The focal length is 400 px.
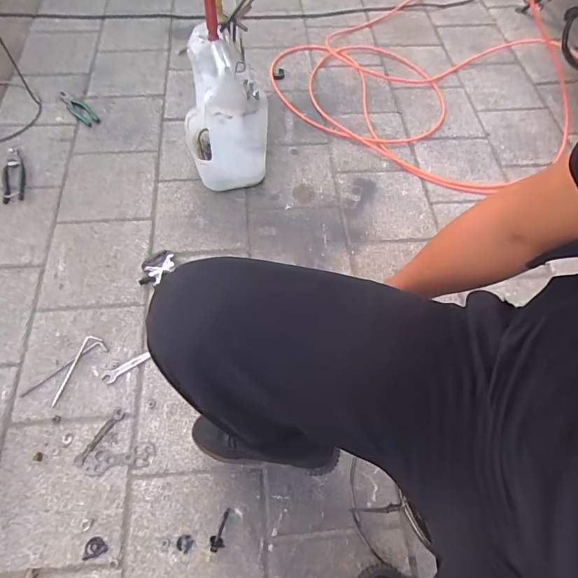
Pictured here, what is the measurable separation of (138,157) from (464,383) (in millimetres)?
1055

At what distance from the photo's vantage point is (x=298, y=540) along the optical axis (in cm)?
71.4

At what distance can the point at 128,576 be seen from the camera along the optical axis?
2.234 feet

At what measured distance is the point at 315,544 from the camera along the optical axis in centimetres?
71.3

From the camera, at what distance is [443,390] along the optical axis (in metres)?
0.38

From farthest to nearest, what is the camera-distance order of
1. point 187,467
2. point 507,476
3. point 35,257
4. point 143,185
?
1. point 143,185
2. point 35,257
3. point 187,467
4. point 507,476

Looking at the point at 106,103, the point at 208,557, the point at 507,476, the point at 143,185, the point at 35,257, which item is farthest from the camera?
the point at 106,103

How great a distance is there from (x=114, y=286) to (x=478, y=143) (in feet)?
3.71

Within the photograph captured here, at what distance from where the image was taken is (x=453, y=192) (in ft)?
3.68

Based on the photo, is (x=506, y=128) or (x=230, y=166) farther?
(x=506, y=128)

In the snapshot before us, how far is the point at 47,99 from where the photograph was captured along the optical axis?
1208 millimetres

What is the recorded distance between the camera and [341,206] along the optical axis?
1.09 metres

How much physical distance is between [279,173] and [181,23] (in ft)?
2.52

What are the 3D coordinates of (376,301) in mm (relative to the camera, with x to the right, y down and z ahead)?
(89, 13, 403)

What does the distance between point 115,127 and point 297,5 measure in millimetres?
855

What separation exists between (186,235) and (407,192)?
2.032 feet

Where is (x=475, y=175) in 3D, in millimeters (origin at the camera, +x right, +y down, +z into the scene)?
(540, -327, 1156)

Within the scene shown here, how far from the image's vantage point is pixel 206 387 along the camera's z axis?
342 millimetres

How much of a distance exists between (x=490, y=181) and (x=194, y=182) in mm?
839

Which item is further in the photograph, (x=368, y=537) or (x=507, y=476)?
(x=368, y=537)

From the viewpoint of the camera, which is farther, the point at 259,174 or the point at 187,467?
the point at 259,174

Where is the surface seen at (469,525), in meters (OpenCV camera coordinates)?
(0.162, 0.212, 0.359)

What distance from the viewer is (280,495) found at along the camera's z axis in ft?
2.44
